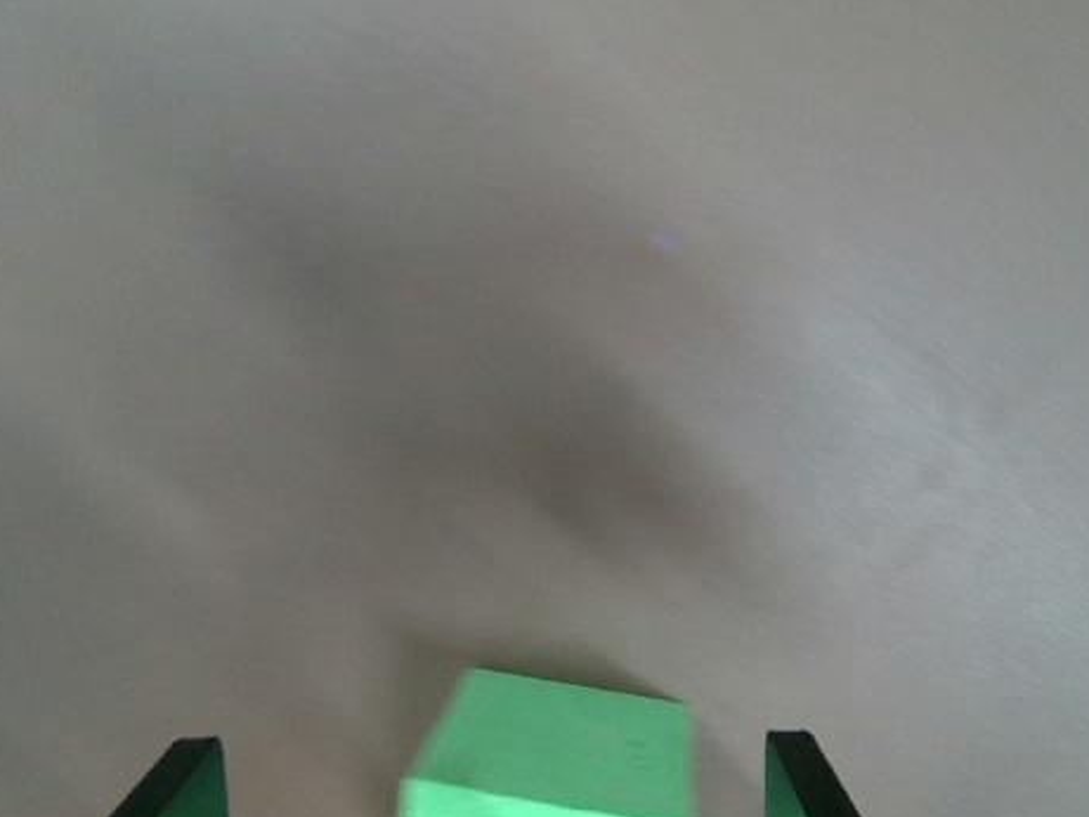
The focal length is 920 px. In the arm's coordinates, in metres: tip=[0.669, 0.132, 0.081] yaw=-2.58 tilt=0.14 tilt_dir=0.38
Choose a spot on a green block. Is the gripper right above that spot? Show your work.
Green block: pixel (546, 813)
Where the gripper would land: (556, 609)
Offset right in the image ≈ 0.005 m
Offset up in the image ≈ -0.028 m
Image right, in the arm's axes = (cos(yaw), sin(yaw)) = (cos(-2.58), sin(-2.58)) = (-0.846, -0.533)
Image up, in the arm's axes = (-sin(yaw), cos(yaw)) = (0.533, -0.846)
Move = offset right × image right + offset up × image up = 0.005 × (-0.846, -0.533) + (-0.028) × (0.533, -0.846) = (-0.019, 0.021) m
New position = tip + move = (0.669, 0.132) + (-0.019, 0.021) = (0.650, 0.153) m
Distance to move = √((-0.019)² + 0.021²) = 0.028 m
Lined up (within 0.02 m)? 0.028 ≥ 0.02, so no
